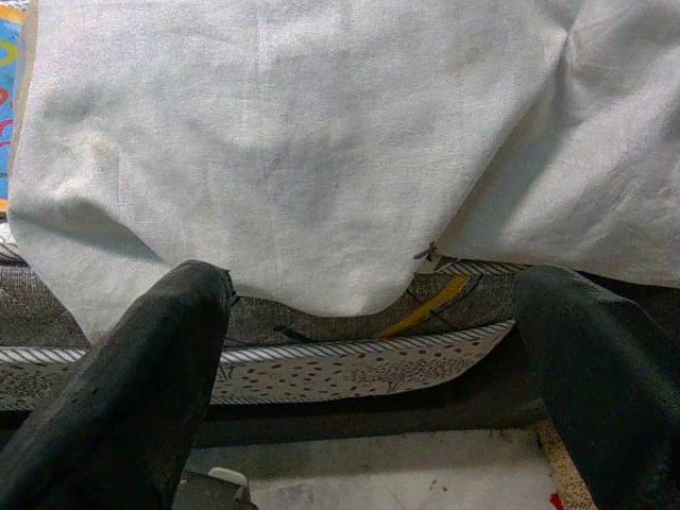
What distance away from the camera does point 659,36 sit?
6.47 inches

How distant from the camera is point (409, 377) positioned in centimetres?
40.1

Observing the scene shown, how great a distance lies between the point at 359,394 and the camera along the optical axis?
431mm

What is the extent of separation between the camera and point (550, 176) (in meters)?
0.194

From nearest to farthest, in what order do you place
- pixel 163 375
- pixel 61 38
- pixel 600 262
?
pixel 163 375 < pixel 61 38 < pixel 600 262

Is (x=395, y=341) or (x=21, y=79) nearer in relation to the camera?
(x=21, y=79)

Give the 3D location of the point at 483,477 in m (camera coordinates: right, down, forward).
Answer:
(0.211, 0.334, 0.643)

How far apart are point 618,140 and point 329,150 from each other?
0.394 ft

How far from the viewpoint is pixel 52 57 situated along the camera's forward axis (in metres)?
0.186

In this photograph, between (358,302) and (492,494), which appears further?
(492,494)

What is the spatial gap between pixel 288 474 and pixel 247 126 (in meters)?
0.552

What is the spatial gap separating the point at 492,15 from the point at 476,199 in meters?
0.074

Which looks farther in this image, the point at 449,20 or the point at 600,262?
the point at 600,262

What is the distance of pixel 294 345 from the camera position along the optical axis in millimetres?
298

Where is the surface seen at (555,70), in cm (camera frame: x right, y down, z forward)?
(8.6, -7.3, 17.5)

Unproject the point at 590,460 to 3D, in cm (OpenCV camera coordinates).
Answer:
(4.2, 3.5, 7.4)

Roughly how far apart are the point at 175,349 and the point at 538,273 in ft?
0.244

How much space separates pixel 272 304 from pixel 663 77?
8.30 inches

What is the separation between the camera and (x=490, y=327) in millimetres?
326

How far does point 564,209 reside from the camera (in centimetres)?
19.9

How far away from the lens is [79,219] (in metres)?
0.203

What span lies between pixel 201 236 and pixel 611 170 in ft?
0.593

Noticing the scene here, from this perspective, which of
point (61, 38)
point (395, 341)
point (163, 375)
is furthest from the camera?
point (395, 341)
